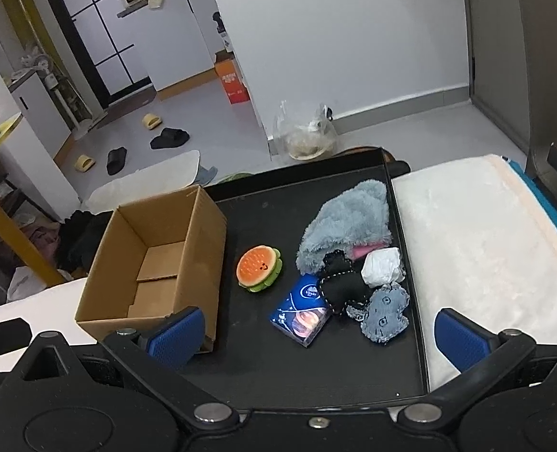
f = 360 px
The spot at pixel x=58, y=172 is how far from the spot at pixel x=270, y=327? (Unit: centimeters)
Around 176 centimeters

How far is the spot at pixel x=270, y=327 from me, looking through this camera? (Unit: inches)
Around 16 inches

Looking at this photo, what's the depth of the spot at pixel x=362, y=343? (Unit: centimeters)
Around 35 centimeters

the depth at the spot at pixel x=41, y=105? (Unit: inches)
Around 88 inches

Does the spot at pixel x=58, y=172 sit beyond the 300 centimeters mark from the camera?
No

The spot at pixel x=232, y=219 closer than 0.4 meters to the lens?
No

